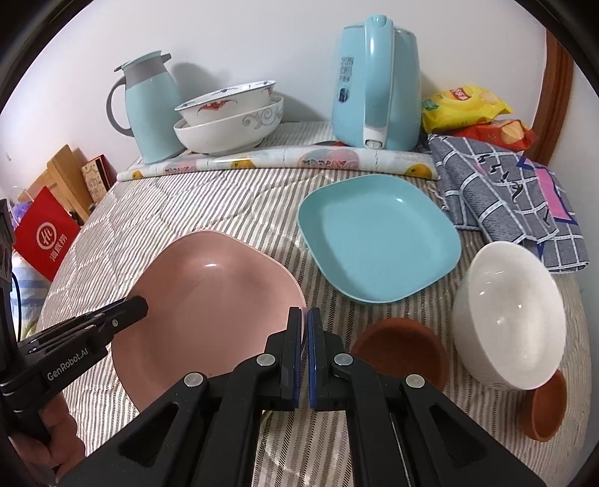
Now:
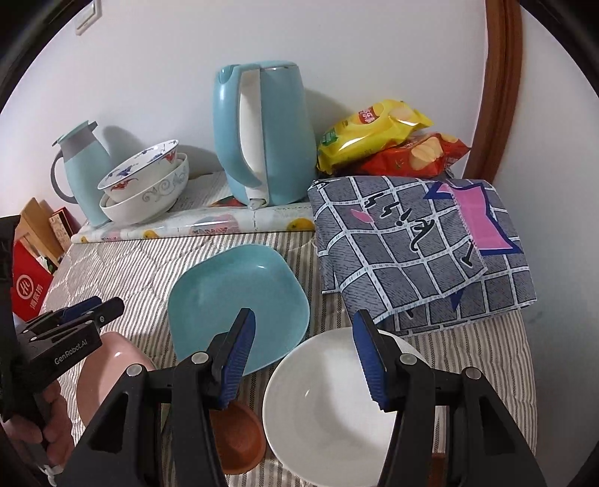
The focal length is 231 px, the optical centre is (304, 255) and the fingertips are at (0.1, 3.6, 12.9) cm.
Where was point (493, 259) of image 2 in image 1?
[561, 225]
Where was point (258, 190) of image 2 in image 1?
[379, 132]
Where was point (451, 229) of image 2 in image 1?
[534, 195]
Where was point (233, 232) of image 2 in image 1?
[349, 168]
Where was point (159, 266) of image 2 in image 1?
[258, 193]
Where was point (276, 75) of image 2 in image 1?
[404, 37]
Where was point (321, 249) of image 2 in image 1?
[449, 189]
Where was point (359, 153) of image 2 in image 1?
[456, 123]
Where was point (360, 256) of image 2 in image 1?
[495, 193]
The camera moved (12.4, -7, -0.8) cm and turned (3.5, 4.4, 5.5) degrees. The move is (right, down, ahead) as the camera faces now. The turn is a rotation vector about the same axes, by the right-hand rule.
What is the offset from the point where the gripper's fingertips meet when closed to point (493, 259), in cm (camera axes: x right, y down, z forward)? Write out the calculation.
Same point in image 1: (561, 225)
Lens distortion: too large to triangulate
Estimated depth ≈ 20.1 cm
Right of the camera ≈ 22.1 cm
Down from the camera ≈ 0.5 cm
From the fingertips = (right, down, depth) - fingertips = (22.1, 0.5, 20.1) - (0.1, 3.6, 12.9) = (22.0, -3.1, 7.2) cm
Between the fingers? no
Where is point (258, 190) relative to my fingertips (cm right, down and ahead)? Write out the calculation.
Same point in image 1: (379, 132)
Lens distortion: too large to triangulate
Estimated depth ≈ 29.2 cm
Right of the camera ≈ -6.1 cm
Down from the camera ≈ -8.5 cm
From the fingertips = (right, down, depth) - fingertips = (-6.1, -8.5, 29.2) - (0.1, 3.6, 12.9) = (-6.2, -12.1, 16.3) cm
Between the fingers? no
